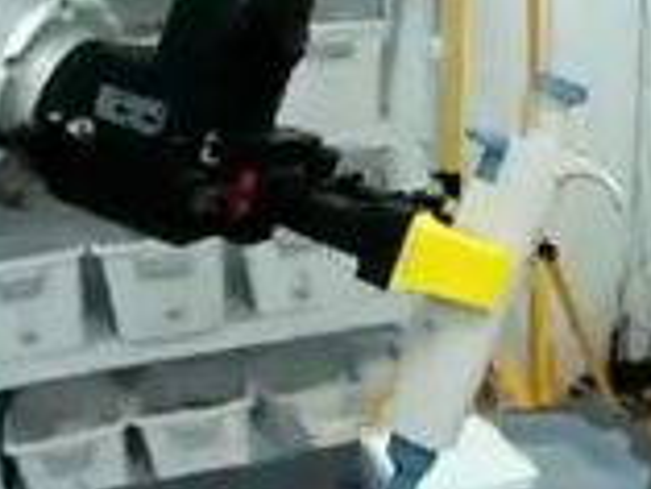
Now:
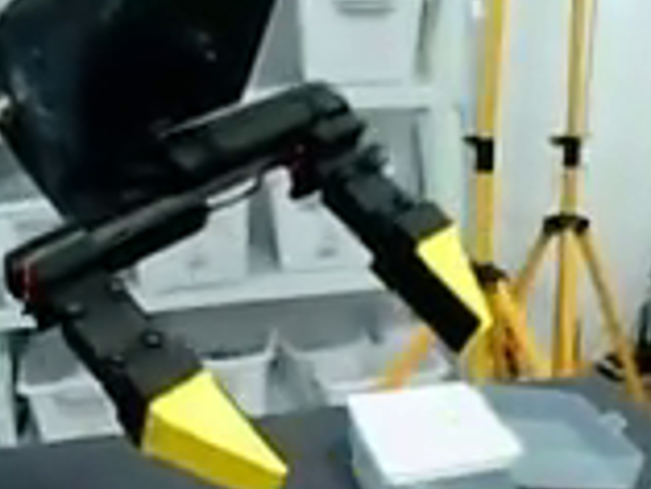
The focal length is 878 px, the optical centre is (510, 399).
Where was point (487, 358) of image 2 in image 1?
hidden
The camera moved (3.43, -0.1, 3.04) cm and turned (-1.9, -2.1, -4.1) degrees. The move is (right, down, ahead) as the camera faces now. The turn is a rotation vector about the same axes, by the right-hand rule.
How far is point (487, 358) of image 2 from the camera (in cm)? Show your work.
In image 1: hidden, so can't triangulate
Depth: about 205.8 cm
